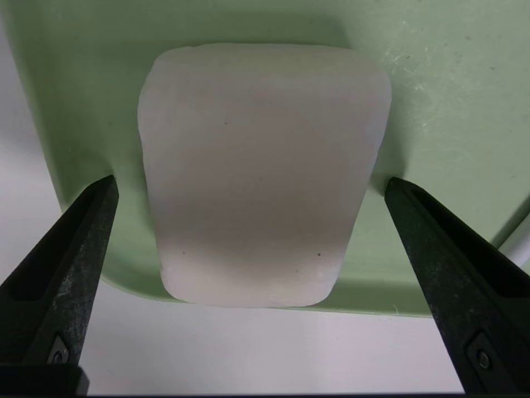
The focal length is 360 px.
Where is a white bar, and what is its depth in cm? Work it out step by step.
Location: (257, 173)
Edges: (145, 175), (370, 175)
Size in pixels = 370 − 145 = 225 px
Actual size ≈ 5.8 cm
Distance = focal length × actual size / size in pixels = 360 × 5.8 / 225 = 9.3 cm
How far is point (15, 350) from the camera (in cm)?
6.3
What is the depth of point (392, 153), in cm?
11.8
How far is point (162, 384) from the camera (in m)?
0.241
